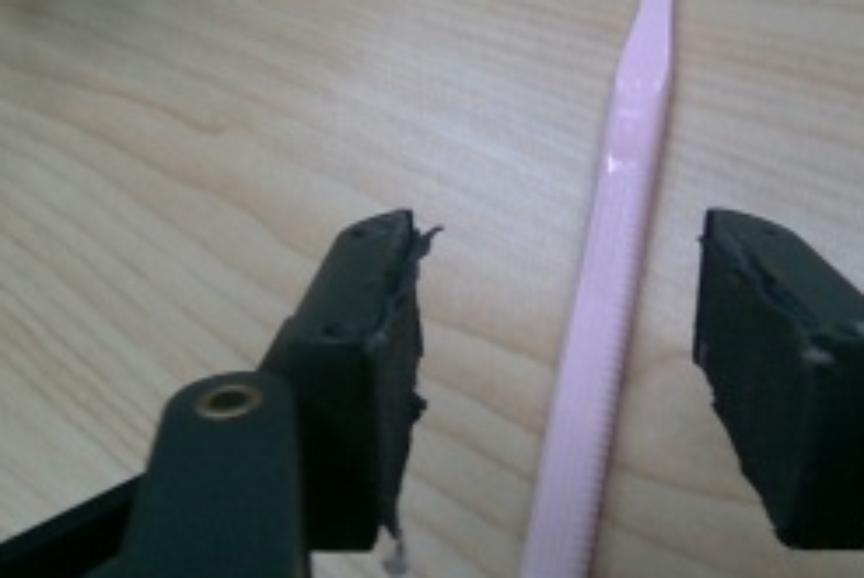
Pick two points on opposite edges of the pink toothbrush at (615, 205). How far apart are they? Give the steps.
Physical span ≈ 1.2 cm
Endpoints: (592, 201), (648, 211)
Apparent span = √((648 − 592)² + (211 − 201)²) = 57 px
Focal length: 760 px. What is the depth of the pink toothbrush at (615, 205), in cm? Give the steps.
Distance from the camera = focal length × physical span ÷ apparent span = 760 × 1.2 ÷ 57 = 16.0 cm
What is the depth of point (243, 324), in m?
0.184
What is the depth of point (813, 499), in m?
0.076
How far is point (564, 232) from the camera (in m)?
0.166
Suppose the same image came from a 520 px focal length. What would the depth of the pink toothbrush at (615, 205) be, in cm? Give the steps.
Distance from the camera = focal length × physical span ÷ apparent span = 520 × 1.2 ÷ 57 = 10.9 cm
